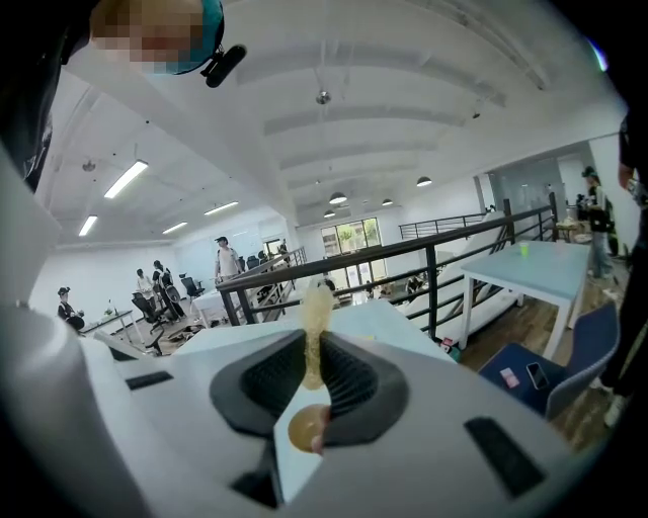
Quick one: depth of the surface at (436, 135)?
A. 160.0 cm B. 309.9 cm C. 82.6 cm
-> B.
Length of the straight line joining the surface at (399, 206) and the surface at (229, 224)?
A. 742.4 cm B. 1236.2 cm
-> A.
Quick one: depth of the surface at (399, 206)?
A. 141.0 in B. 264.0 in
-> B.
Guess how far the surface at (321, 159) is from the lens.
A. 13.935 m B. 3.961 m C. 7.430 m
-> B.
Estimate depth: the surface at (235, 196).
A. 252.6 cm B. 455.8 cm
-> B.
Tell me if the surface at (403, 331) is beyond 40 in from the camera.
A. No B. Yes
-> A.
